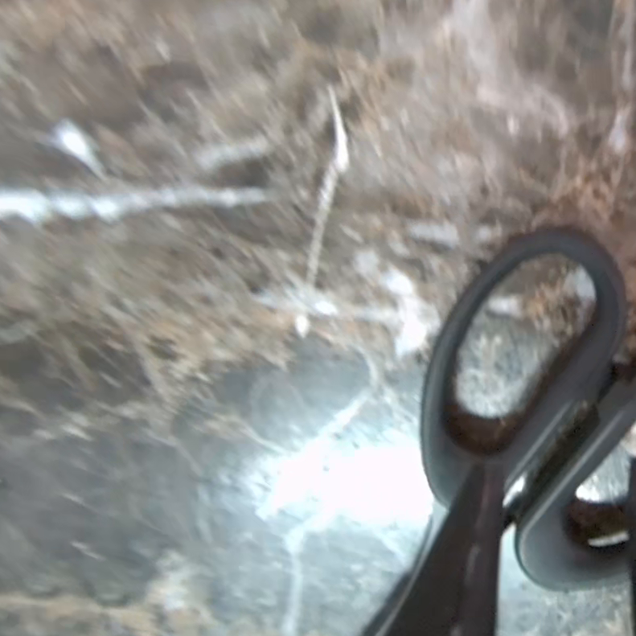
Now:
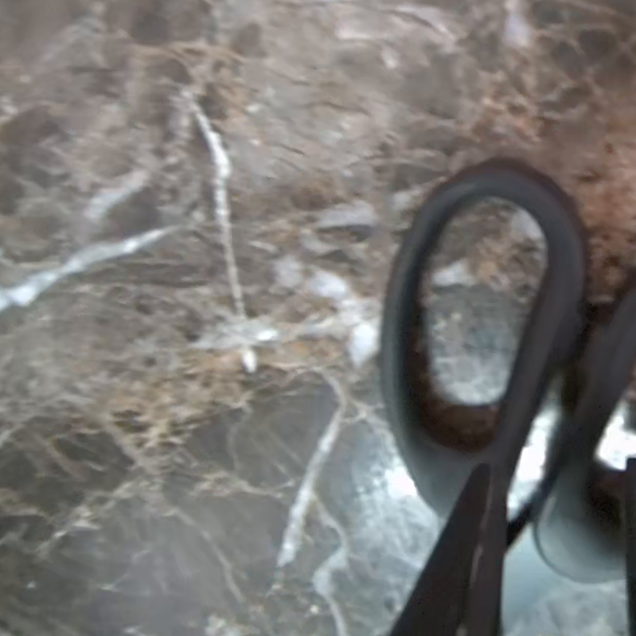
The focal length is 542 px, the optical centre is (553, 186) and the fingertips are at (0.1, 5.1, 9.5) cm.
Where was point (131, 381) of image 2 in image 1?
[180, 313]
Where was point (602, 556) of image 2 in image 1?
[567, 568]
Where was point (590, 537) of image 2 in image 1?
[561, 550]
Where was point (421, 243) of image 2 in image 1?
[496, 274]
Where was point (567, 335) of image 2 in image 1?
[595, 381]
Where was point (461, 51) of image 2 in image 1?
[570, 139]
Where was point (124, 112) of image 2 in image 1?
[269, 89]
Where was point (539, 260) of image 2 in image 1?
[579, 315]
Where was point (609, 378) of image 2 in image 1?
[615, 424]
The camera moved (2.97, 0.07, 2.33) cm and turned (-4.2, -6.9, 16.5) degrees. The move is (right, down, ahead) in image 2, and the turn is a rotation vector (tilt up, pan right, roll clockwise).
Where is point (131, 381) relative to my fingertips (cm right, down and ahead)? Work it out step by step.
Same point in image 1: (180, 313)
Lens distortion: small
Corrected for the turn = (180, 313) rotated by (4.2, 6.9, -16.5) degrees = (315, 348)
Disparity in x = 315 − 131 = 184 px
Pixels from centre = 315 − 553 = -238 px
Depth = (focal length × move right − pixels from centre × move ahead) ÷ disparity = (542 × 2.97 − (-238) × 2.33) ÷ 184 = (1609.74 − (-554.54)) ÷ 184 = 2164.28 ÷ 184 = 11.8 cm
Right of the camera ≈ -9.2 cm
Down from the camera ≈ 3.9 cm
From the fingertips = (right, down, depth) − fingertips = (-9.2, 3.9, 11.8) − (0.1, 5.1, 9.5) = (-9.3, -1.2, 2.3) cm
Would closing now pinch that exact spot? no
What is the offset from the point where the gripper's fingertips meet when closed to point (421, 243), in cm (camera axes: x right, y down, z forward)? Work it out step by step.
Same point in image 1: (496, 274)
Lens distortion: small
Corrected for the turn = (496, 274) rotated by (4.2, 6.9, -16.5) degrees = (582, 237)
Disparity in x = 582 − 421 = 161 px
Pixels from centre = 582 − 553 = 29 px
Depth = (focal length × move right − pixels from centre × move ahead) ÷ disparity = (542 × 2.97 − 29 × 2.33) ÷ 161 = (1609.74 − 67.57) ÷ 161 = 1542.17 ÷ 161 = 9.6 cm
Right of the camera = (x − centre x) × depth ÷ focal length = (421 − 553) × 9.6 ÷ 542 = -2.3 cm
Down from the camera = (y − centre y) × depth ÷ focal length = (243 − 186) × 9.6 ÷ 542 = 1.0 cm
From the fingertips = (right, down, depth) − fingertips = (-2.3, 1.0, 9.6) − (0.1, 5.1, 9.5) = (-2.4, -4.1, 0.1) cm
Would closing now pinch that exact spot? no
